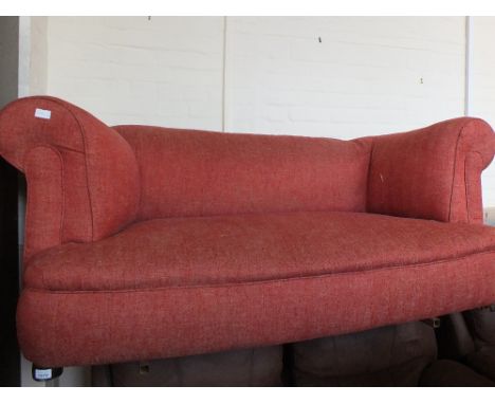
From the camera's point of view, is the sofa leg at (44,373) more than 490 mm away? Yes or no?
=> yes
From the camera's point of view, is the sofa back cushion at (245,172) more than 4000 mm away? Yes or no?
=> no
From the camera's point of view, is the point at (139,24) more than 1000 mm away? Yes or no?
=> yes
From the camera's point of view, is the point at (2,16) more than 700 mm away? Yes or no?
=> yes
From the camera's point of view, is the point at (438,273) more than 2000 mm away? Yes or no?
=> no
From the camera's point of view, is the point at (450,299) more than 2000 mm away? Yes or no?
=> no
